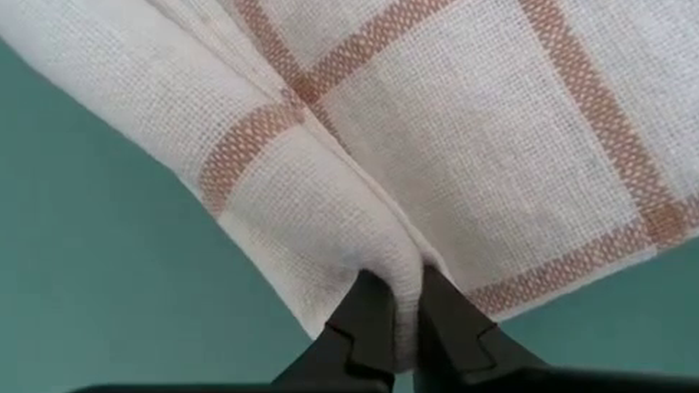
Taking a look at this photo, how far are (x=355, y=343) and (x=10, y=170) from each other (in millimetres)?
137

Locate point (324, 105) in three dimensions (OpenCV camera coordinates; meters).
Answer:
(-0.007, -0.024, 0.124)

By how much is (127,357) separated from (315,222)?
87 millimetres

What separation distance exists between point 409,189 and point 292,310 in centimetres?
4.3

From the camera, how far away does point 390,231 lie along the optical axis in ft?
0.341

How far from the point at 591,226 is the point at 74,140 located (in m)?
0.147

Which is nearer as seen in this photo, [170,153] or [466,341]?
[466,341]

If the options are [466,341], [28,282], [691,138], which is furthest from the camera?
[28,282]

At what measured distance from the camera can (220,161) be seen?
0.353 feet

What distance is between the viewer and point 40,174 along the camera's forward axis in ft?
0.472

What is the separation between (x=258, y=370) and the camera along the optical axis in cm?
13.6

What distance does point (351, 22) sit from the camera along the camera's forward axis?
11.8cm

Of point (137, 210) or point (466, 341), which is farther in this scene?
point (137, 210)

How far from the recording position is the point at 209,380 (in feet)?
0.457

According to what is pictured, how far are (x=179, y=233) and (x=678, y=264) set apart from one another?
132mm

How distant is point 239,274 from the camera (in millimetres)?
133

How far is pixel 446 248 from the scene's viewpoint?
0.397 ft

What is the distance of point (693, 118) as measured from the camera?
10.6cm

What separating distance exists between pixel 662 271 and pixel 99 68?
0.473 feet

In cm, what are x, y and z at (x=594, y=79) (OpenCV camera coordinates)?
(5.8, -2.7, 11.0)

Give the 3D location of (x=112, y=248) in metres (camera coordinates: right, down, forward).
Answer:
(-0.073, 0.016, 0.141)

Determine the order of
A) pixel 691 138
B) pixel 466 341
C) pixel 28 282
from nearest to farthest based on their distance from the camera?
pixel 466 341 < pixel 691 138 < pixel 28 282

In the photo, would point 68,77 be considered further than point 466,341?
Yes
